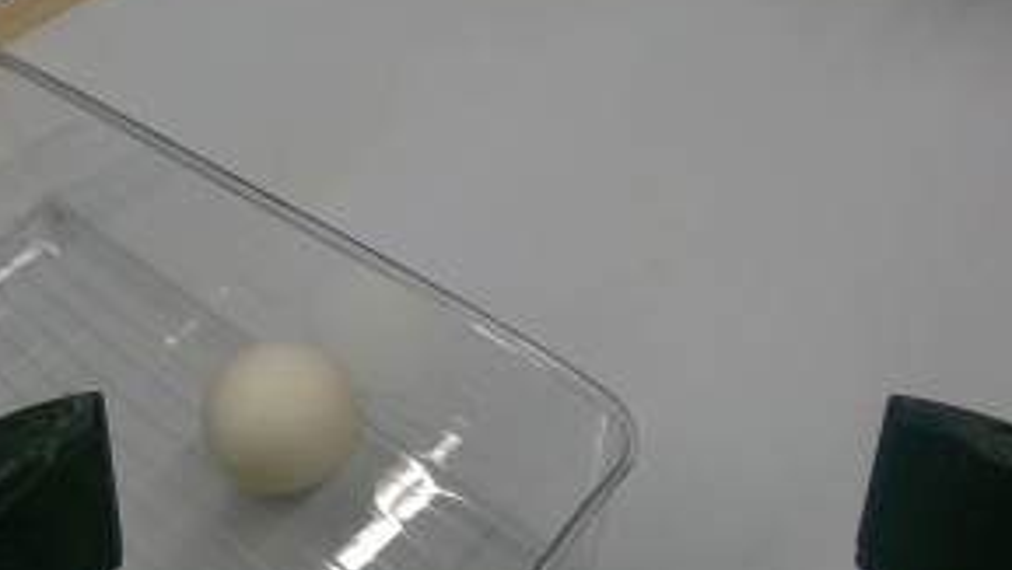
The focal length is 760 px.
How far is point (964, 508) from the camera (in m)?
0.074
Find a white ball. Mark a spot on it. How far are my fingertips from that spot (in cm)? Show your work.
Where the fingertips would meet: at (485, 421), depth ~ 11.4 cm
White ball: at (278, 403), depth ~ 19.3 cm
Forward = object depth - fingertip depth = 19.3 - 11.4 = 7.9 cm
Right of the fingertips ~ -4.6 cm
Down from the fingertips ~ 0.1 cm
Distance = sqrt(forward**2 + right**2 + down**2) = sqrt(7.9**2 + (-4.6)**2 + 0.1**2) = 9.1 cm
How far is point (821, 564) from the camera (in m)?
0.198
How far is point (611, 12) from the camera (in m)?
0.348
